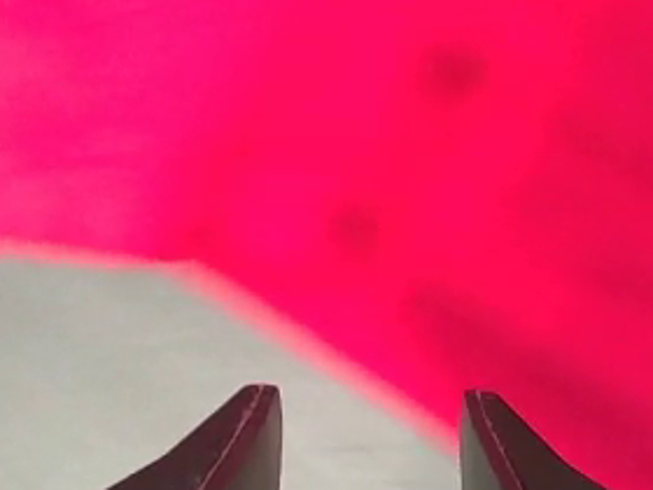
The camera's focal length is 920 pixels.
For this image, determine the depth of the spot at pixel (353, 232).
Roughly 20.9 cm.
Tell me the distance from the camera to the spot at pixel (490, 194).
Roughly 19.3 cm.
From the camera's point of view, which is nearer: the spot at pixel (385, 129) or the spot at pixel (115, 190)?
The spot at pixel (385, 129).
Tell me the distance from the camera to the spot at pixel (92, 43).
Roughly 23.2 cm.
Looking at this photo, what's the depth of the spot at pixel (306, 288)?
Roughly 21.7 cm.
